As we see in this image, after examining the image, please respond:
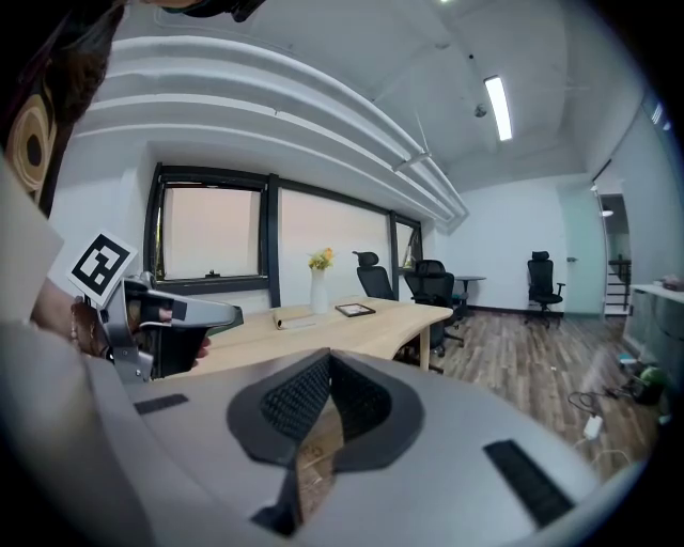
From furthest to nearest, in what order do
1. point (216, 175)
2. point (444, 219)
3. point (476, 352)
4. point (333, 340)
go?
point (444, 219) → point (476, 352) → point (216, 175) → point (333, 340)

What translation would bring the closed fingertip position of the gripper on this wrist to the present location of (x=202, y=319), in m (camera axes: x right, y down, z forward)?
(-0.129, -0.004, 0.030)

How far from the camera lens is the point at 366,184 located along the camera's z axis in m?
1.499

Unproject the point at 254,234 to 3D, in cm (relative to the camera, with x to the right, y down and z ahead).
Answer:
(-65.7, -32.2, 124.1)

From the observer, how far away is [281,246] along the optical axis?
131.1 cm

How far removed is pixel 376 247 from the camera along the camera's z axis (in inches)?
79.27

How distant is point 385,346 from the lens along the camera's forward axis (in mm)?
433

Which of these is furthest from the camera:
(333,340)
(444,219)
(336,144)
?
(444,219)

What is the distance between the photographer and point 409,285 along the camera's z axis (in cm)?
160.7

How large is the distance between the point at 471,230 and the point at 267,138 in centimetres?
361.1

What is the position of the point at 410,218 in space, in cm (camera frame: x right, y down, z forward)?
(128.7, -91.8, 246.6)

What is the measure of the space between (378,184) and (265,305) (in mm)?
1660

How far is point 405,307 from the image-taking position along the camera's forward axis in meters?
0.858

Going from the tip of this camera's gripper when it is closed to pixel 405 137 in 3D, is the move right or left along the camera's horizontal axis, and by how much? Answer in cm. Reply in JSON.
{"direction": "right", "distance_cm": 57.1}

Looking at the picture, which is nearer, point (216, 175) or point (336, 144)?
point (216, 175)

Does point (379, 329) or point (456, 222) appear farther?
point (456, 222)

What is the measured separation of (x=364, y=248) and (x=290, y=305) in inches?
42.67

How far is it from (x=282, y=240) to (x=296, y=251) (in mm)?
153

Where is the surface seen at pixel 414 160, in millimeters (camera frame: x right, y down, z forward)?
(739, -1039, 1218)

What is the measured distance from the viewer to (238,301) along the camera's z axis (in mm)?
1094

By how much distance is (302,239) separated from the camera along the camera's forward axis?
142.6 centimetres

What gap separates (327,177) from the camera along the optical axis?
4.312 ft

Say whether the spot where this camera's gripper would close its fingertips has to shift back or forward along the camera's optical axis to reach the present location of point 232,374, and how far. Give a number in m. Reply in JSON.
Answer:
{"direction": "back", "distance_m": 0.043}

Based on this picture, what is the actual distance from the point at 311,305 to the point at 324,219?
1022mm

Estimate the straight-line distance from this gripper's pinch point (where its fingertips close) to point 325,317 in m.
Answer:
0.660

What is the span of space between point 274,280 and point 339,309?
601mm
